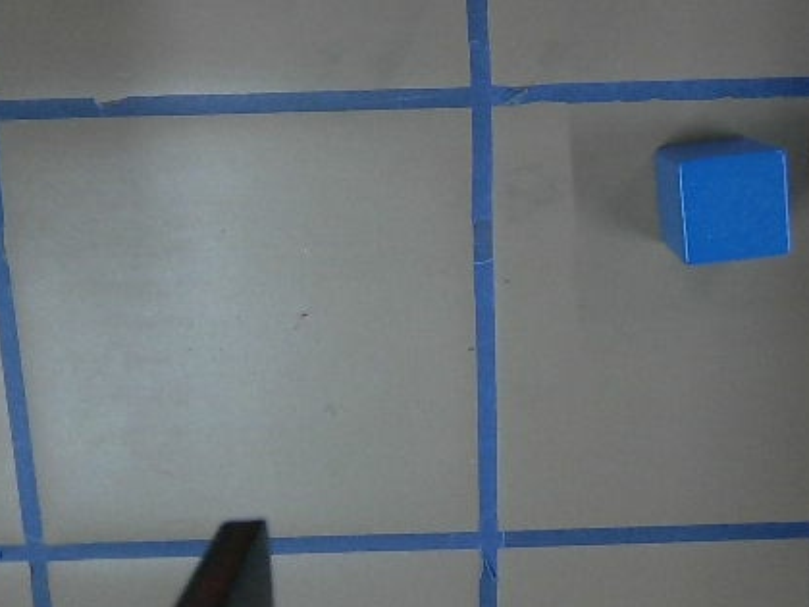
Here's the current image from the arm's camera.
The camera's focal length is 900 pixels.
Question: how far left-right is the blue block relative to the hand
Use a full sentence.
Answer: The lateral move that lines the hand up with the blue block is 10.2 cm to the right.

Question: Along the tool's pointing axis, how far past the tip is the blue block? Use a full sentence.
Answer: Ignoring sideways offset, the blue block is ahead of the fingertips along the tool axis by 24.7 cm.

